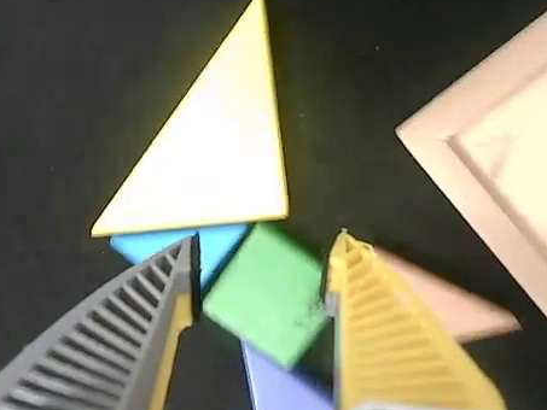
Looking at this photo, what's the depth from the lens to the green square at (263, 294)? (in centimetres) 17.9 centimetres
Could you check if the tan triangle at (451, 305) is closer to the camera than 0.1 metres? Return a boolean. false
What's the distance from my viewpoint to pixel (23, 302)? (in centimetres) 20.1 centimetres
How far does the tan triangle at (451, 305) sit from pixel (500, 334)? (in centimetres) 2.2 centimetres
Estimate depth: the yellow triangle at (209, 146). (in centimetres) 17.1 centimetres
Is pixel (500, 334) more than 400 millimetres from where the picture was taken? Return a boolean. false
